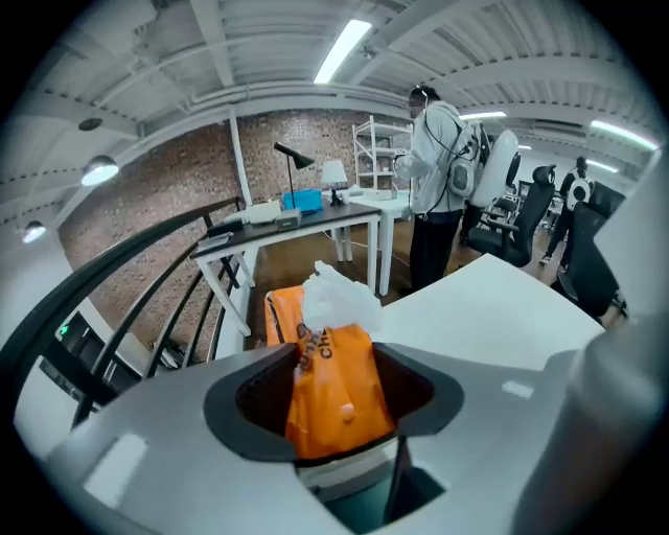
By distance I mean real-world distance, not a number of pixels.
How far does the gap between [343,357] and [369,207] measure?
1021mm

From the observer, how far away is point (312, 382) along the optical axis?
0.107 m

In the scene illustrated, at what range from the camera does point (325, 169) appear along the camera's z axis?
3.476ft

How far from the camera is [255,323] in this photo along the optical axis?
1135mm

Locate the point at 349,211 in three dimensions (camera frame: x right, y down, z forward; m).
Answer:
(0.095, -0.349, 0.952)

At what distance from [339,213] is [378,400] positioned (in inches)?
36.63

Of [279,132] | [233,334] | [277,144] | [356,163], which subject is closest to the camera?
[277,144]

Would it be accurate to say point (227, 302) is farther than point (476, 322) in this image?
Yes

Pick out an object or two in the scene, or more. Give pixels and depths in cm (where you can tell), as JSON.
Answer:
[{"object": "flimsy white tissue tuft", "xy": [339, 297]}, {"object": "soft orange tissue pack", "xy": [330, 366], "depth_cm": 10.9}]

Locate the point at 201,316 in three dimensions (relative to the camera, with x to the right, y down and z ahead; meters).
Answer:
(-0.801, 0.295, 0.761)

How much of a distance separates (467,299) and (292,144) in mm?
2905

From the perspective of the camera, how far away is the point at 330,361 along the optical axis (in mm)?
109

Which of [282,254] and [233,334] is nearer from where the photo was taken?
[233,334]

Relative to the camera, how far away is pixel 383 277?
1.199 metres

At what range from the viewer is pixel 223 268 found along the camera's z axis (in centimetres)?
120.4

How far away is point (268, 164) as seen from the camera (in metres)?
2.116

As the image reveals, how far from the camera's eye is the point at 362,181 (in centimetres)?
279.0

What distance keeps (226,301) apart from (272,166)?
2.252m
